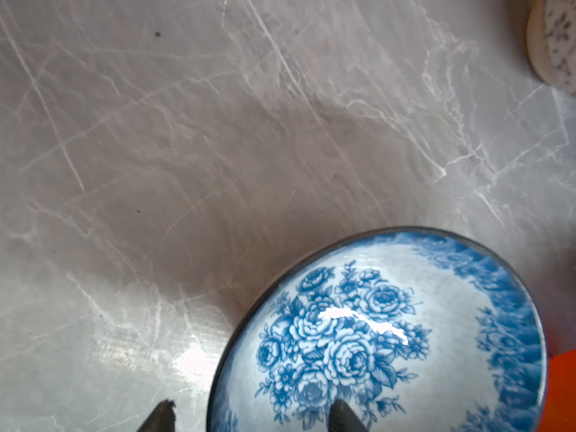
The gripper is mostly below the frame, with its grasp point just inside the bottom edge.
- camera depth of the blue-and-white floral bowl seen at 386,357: 14.3 centimetres
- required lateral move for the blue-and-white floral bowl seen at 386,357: right
